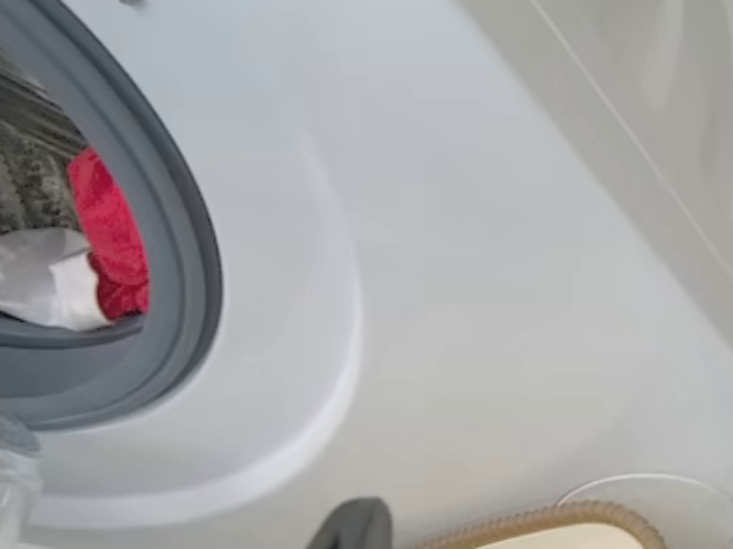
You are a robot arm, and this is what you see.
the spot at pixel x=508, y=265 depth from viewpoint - 379 millimeters.
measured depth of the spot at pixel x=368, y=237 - 386 millimeters.
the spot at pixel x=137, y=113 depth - 392 millimeters.
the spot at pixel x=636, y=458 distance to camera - 458 millimeters.
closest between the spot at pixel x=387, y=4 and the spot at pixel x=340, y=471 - The spot at pixel x=387, y=4.
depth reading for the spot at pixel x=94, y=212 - 544 millimeters.
